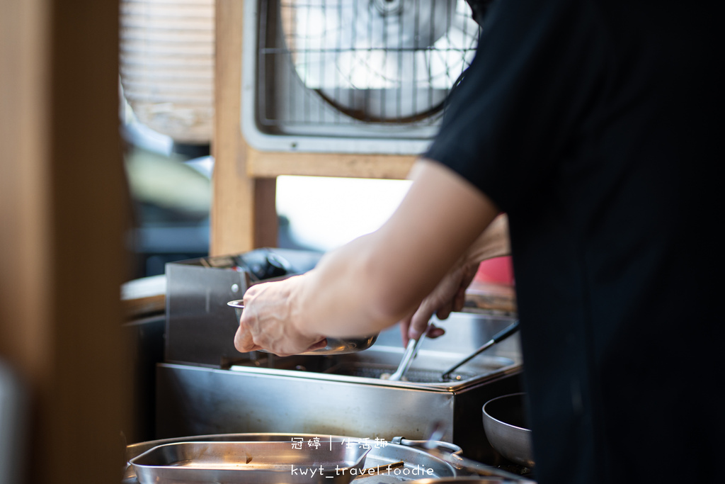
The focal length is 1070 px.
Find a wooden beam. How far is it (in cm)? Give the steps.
Pixel: (328, 164)
Endpoints: (246, 162), (412, 165)
Span in pixels = √((412 − 246)² + (165 − 162)²) = 166 px
True span ≈ 28.9 cm
Depth = focal length × true span ÷ span in pixels = 1070 × 28.9 ÷ 166 = 186.3 cm
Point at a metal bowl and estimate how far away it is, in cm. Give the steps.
Pixel: (331, 341)
Endpoints: (227, 305), (369, 346)
Span in pixels = √((369 − 227)² + (346 − 305)²) = 148 px
True span ≈ 15.9 cm
Depth = focal length × true span ÷ span in pixels = 1070 × 15.9 ÷ 148 = 115.0 cm
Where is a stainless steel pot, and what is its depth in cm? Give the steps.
Pixel: (508, 428)
Endpoints: (497, 397), (522, 465)
Span in pixels = √((522 − 497)² + (465 − 397)²) = 72 px
True span ≈ 9.3 cm
Depth = focal length × true span ÷ span in pixels = 1070 × 9.3 ÷ 72 = 138.2 cm
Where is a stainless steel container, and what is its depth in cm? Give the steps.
Pixel: (350, 391)
Endpoints: (158, 405), (518, 376)
Span in pixels = √((518 − 158)² + (405 − 376)²) = 361 px
True span ≈ 52.4 cm
Depth = focal length × true span ÷ span in pixels = 1070 × 52.4 ÷ 361 = 155.3 cm
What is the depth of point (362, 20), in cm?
184.8
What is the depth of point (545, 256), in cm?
98.8
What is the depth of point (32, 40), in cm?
80.0
